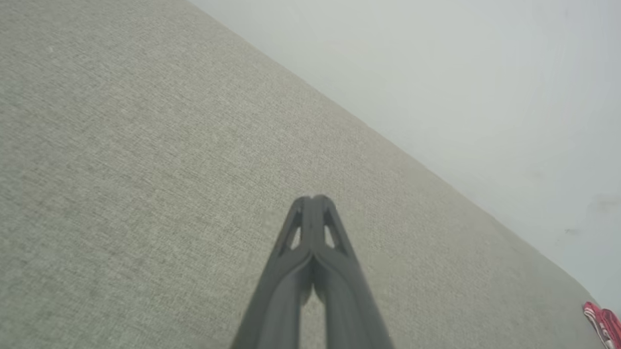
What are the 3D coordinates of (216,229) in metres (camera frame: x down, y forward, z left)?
(0.035, 0.210, 0.059)

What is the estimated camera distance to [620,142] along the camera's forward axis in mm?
634

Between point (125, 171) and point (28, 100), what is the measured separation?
0.231 feet

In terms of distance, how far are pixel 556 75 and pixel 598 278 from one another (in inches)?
25.37

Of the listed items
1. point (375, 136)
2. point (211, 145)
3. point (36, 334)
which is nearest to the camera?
point (36, 334)

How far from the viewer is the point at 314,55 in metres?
0.64

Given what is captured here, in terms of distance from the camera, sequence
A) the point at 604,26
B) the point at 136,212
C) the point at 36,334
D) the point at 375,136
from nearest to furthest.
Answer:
1. the point at 36,334
2. the point at 136,212
3. the point at 375,136
4. the point at 604,26

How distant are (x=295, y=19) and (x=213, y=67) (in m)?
0.34

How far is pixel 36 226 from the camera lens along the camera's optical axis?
160 mm

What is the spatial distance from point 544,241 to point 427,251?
70.2cm

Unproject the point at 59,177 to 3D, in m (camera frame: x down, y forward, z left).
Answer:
(0.002, 0.179, 0.136)

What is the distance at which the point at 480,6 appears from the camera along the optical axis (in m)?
0.55

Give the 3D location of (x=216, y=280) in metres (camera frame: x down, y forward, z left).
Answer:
(0.061, 0.189, 0.054)

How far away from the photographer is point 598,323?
46.2 cm

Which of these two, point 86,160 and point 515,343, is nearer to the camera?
point 86,160

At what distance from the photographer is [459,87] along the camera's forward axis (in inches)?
24.85

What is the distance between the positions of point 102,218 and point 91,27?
186mm

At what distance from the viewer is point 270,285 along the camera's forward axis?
7.2 centimetres

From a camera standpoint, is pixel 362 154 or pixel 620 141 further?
pixel 620 141

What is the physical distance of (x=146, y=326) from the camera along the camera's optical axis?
0.16 metres

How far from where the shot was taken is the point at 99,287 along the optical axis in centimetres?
15.9

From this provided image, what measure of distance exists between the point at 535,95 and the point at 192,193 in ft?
2.22

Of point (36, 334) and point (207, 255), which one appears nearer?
point (36, 334)
